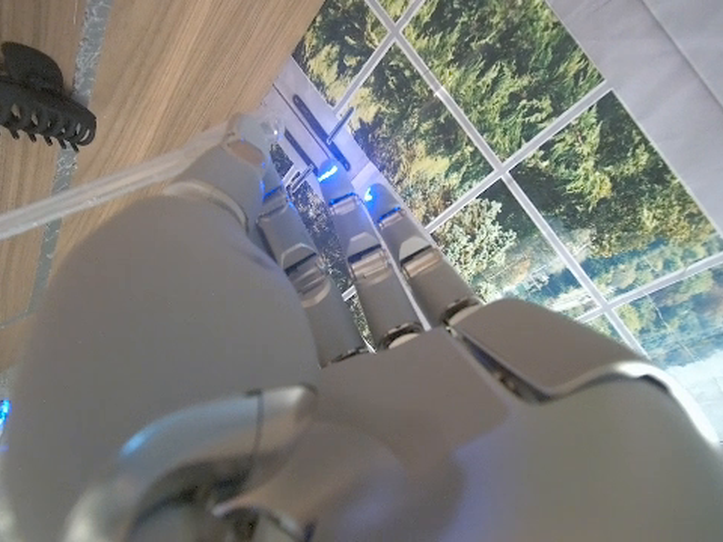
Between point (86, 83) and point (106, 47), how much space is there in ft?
0.114

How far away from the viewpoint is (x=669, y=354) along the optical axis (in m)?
0.414

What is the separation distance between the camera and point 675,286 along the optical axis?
38.9cm

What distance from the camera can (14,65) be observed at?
21.5 centimetres

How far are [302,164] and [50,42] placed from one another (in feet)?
1.038

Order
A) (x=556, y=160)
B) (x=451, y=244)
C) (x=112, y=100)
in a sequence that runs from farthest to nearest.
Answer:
(x=451, y=244), (x=556, y=160), (x=112, y=100)

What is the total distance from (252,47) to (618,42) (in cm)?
37.5

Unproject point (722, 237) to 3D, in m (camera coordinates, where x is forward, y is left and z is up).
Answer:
(0.359, -0.353, 0.030)

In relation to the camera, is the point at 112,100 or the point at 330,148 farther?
the point at 330,148

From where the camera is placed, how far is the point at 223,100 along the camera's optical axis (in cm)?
42.8

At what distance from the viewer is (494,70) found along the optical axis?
1.262 ft

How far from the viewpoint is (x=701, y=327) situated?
1.288 feet

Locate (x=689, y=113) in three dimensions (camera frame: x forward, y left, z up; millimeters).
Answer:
(338, -301, 133)

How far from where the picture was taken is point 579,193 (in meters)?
0.394

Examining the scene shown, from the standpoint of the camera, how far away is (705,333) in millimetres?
393

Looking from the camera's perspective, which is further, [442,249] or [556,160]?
[442,249]

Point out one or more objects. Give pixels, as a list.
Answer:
- pipette (30,216)

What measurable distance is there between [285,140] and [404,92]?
193 millimetres
